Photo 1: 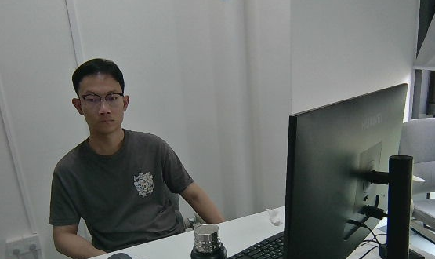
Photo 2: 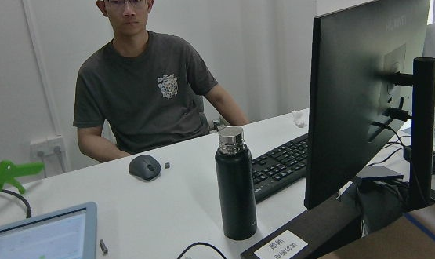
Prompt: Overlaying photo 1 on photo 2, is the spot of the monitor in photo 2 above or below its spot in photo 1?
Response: above

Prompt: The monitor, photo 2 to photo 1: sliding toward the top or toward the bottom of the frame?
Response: toward the bottom

